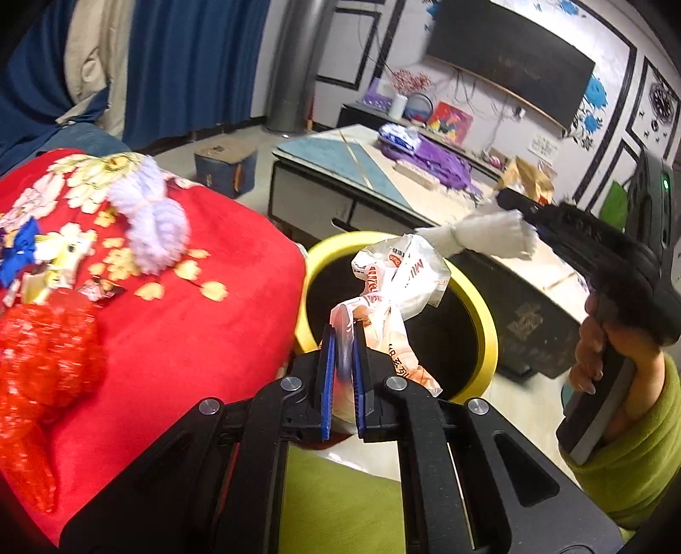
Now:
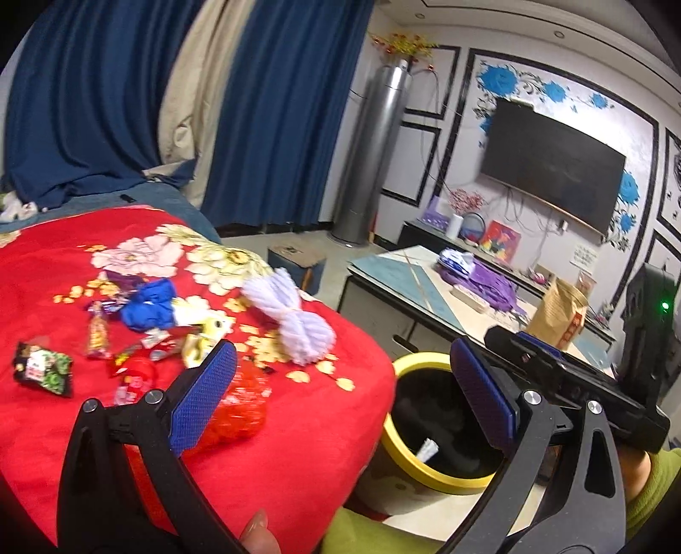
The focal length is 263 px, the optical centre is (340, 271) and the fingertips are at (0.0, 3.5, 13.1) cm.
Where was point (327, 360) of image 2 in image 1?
[191, 260]
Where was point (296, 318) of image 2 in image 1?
[150, 211]
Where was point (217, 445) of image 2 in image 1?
[55, 413]
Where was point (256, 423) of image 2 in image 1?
[74, 376]
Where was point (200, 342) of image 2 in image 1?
[47, 278]
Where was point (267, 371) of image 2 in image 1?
[116, 293]
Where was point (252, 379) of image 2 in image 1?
[55, 316]
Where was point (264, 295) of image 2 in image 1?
[124, 195]
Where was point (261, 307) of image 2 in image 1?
[122, 211]
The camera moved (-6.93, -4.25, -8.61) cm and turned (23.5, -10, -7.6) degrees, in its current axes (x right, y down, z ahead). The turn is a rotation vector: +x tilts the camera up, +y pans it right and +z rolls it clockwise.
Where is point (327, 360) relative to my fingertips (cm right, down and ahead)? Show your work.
In image 1: (191, 260)
Lens distortion: too large to triangulate
Depth ≈ 27.0 cm
Right of the camera ≈ -1.4 cm
Down from the camera ≈ 9.5 cm
Offset = (right, down, depth) − fingertips = (-1.4, 9.5, 27.0) − (0.0, 3.5, 13.1) = (-1.4, 6.0, 13.9) cm
Would closing now pinch that exact spot? no
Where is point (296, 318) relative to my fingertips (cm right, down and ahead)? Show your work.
In image 1: (150, 211)
Lens distortion: too large to triangulate
Depth ≈ 28.0 cm
Right of the camera = (x − centre x) × depth / focal length = (296 − 340) × 28.0 / 263 = -4.7 cm
Down from the camera = (y − centre y) × depth / focal length = (318 − 271) × 28.0 / 263 = 5.0 cm
Offset = (right, down, depth) − fingertips = (-4.7, 5.0, 28.0) − (0.0, 3.5, 13.1) = (-4.7, 1.5, 14.9) cm
Would closing now pinch that exact spot? no
